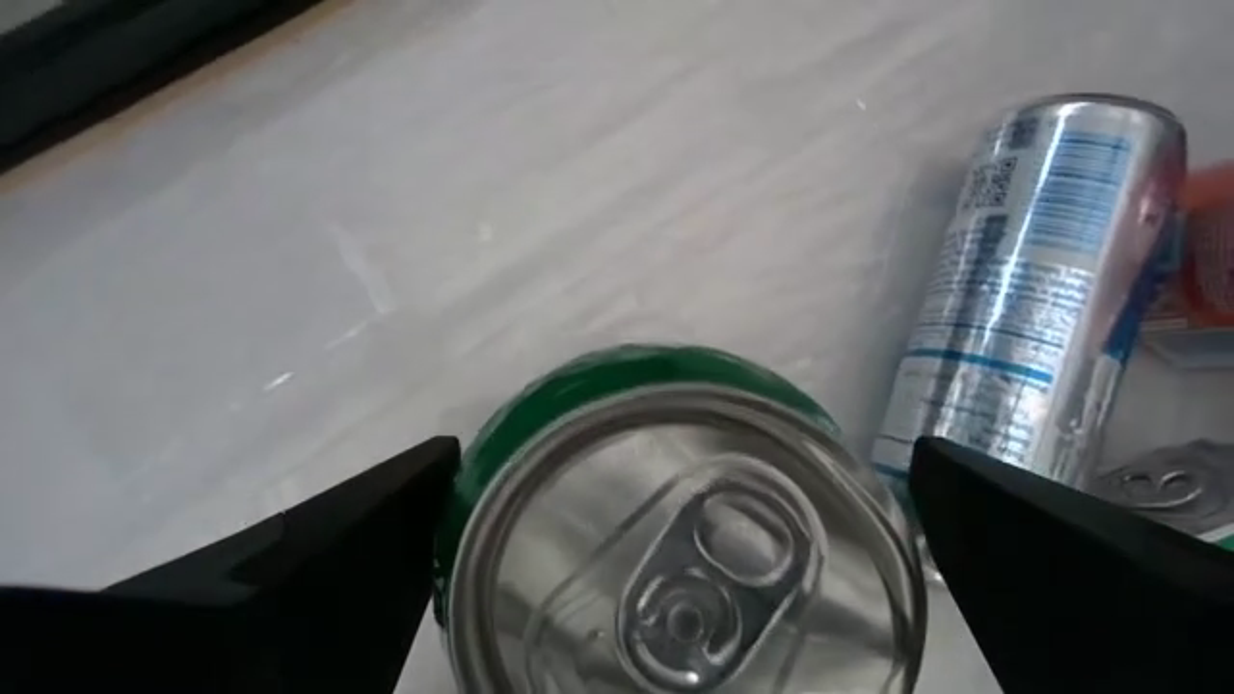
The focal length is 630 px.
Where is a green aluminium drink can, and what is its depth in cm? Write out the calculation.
Location: (679, 556)
Edge pixels: (444, 519), (903, 519)
Apparent span = 903 - 444 = 459 px
Real span ≈ 6.7 cm
Distance = focal length · real span / apparent span = 630 · 6.7 / 459 = 9.2 cm
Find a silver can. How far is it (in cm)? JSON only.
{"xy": [1038, 292], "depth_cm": 15.2}
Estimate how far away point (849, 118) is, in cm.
19.8
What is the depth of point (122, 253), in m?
0.177
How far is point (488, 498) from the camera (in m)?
0.086
